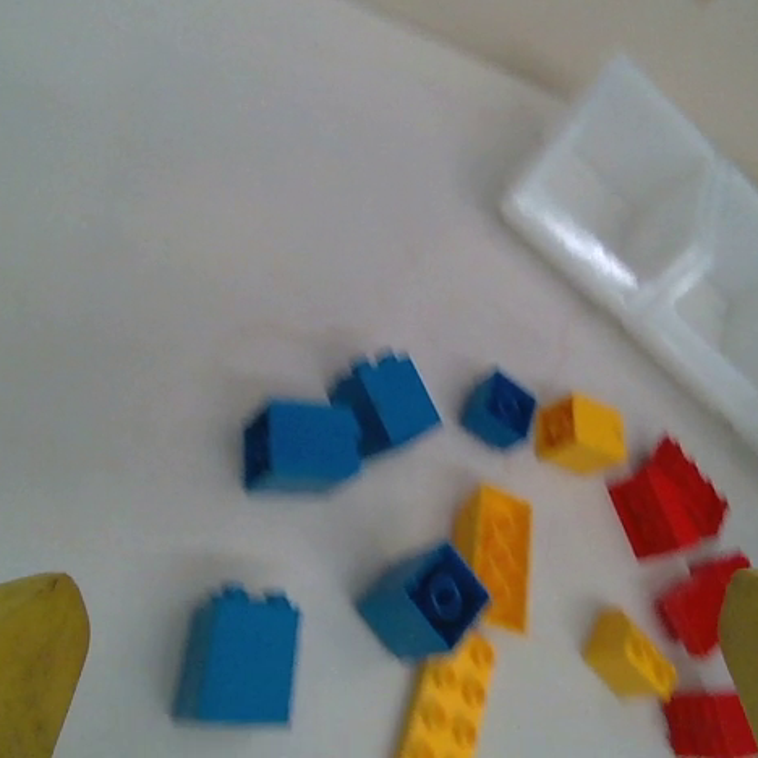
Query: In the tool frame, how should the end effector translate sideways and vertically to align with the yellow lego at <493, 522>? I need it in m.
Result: Right by 0.045 m; down by 0.124 m
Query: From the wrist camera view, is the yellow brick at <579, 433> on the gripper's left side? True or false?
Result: False
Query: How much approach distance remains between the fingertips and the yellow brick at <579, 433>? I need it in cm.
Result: Roughly 22.6 cm
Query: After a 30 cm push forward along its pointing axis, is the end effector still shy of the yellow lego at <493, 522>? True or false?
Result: False
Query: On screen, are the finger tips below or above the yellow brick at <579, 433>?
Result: Below
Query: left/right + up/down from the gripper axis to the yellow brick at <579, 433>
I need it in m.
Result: Right by 0.098 m; down by 0.108 m
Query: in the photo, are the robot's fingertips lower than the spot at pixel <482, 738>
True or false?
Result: False
